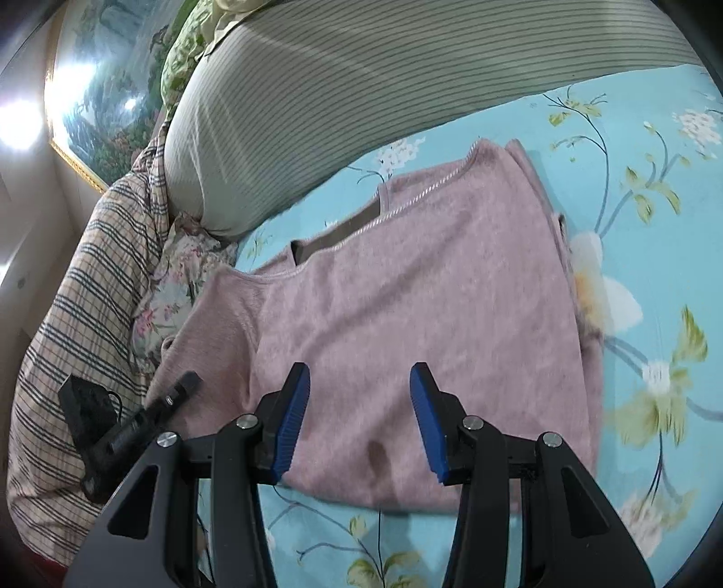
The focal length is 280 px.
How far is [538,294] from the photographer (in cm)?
13.2

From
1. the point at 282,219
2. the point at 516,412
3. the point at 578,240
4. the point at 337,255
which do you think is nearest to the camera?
the point at 516,412

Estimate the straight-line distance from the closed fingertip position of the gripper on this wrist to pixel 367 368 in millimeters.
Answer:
71

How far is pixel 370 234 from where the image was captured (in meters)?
0.28

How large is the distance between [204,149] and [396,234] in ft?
1.43

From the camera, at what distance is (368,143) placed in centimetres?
34.6

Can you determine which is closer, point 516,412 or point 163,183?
point 516,412

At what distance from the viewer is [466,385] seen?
0.477ft

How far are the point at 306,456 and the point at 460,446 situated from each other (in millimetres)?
157

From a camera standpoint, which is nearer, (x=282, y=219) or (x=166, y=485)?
(x=166, y=485)

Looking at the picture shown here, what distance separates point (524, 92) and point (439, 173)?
0.16 meters

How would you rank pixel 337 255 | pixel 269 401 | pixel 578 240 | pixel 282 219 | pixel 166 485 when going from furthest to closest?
1. pixel 282 219
2. pixel 337 255
3. pixel 578 240
4. pixel 269 401
5. pixel 166 485

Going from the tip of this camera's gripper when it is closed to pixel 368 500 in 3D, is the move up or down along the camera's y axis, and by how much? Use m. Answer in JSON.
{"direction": "down", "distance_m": 0.094}

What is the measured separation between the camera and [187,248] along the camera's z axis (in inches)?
23.62

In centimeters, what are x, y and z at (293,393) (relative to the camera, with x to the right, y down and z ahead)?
(-2.5, 3.6, 9.7)

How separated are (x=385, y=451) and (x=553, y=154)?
260 mm

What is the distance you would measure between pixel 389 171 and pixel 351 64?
153 mm

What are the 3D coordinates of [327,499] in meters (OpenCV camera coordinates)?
(-0.025, 0.149, 0.165)

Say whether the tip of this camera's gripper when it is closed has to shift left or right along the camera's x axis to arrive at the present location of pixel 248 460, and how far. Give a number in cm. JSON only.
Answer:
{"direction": "left", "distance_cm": 3.2}

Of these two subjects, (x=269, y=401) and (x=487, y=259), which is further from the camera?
(x=487, y=259)

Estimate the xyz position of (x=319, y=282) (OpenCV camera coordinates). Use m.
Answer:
(-0.042, -0.016, 0.276)

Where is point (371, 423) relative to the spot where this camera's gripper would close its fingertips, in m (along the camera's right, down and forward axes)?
(0.005, 0.046, 0.041)

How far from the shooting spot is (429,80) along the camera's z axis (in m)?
0.24

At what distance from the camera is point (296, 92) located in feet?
0.98

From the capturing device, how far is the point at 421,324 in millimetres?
191

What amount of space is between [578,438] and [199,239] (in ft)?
2.63

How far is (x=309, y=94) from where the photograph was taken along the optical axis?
11.78 inches
